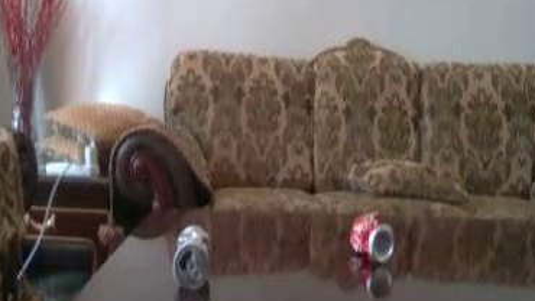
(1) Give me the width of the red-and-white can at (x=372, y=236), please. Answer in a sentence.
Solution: Width-wise, the red-and-white can at (x=372, y=236) comes in at 3 inches.
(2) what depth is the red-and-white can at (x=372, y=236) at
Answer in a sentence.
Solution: The z-distance from the camera to the red-and-white can at (x=372, y=236) is 35 inches.
